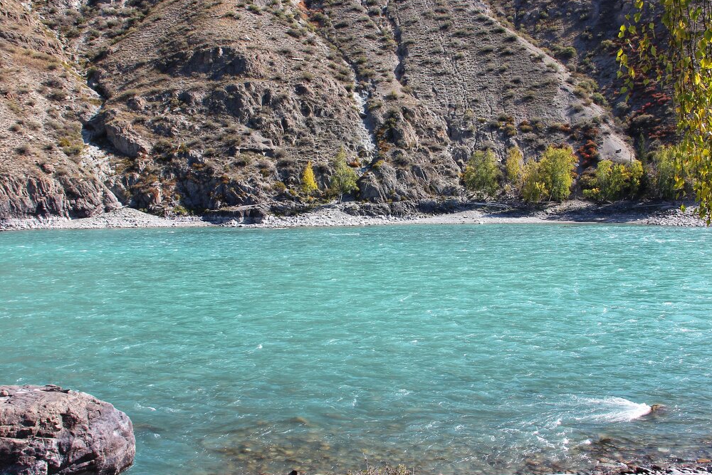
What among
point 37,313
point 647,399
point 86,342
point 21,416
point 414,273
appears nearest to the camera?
point 21,416

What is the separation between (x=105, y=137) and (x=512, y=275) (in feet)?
205

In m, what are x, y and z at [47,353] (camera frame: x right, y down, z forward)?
(-8.58, 3.23, 17.23)

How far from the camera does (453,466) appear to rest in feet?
32.7

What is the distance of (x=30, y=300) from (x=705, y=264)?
3368cm

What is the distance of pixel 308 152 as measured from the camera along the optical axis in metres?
79.2

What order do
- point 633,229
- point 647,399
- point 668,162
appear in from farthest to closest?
point 668,162 → point 633,229 → point 647,399

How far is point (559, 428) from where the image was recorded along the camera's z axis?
37.3ft

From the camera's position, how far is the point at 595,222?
67344 mm

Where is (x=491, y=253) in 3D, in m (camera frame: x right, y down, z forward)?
(8.98, 1.08, 40.23)

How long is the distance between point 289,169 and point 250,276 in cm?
4560

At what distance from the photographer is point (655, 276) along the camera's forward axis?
2989cm

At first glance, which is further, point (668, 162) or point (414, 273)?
point (668, 162)

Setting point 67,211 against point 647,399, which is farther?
point 67,211

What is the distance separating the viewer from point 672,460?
9.81 m

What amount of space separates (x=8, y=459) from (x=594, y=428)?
9692 mm

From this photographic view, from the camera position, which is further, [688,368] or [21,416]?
[688,368]

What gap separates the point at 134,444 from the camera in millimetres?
10265

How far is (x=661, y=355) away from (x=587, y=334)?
2.85 meters

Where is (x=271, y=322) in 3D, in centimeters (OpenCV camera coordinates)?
(-294, 296, 2145)

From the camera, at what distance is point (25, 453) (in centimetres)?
893

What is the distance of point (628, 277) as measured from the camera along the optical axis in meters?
30.0

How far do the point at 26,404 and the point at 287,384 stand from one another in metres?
6.17
